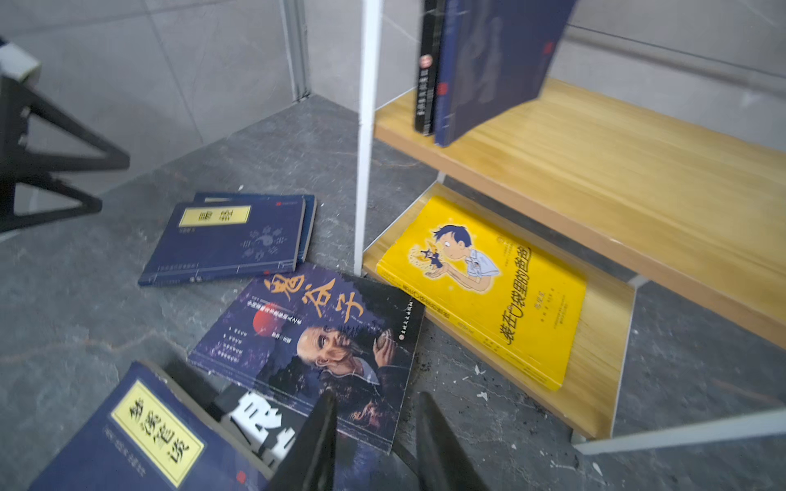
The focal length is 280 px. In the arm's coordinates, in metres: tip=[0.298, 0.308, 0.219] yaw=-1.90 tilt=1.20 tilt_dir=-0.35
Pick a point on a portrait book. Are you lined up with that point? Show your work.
Portrait book: pixel (315, 335)
Spot straight below the gripper: (363, 467)
Offset right in the picture ~ -0.056 m
Offset up in the picture ~ 0.101 m
Picture right, in the arm's axes = (cos(yaw), sin(yaw)) = (cos(-1.90), sin(-1.90)) = (-0.323, -0.946)
Picture up, in the arm's axes = (-sin(yaw), cos(yaw)) = (0.946, -0.323)
Move = offset right * picture right + offset up * picture up = -0.056 * (-0.323, -0.946) + 0.101 * (0.946, -0.323) = (0.114, 0.020) m
New position = tip + move = (0.298, 0.308) + (0.114, 0.020) = (0.412, 0.328) m
Length of the move = sqrt(0.114**2 + 0.020**2) = 0.116 m
Lined up (within 0.02 m)? 0.116 >= 0.02, so no
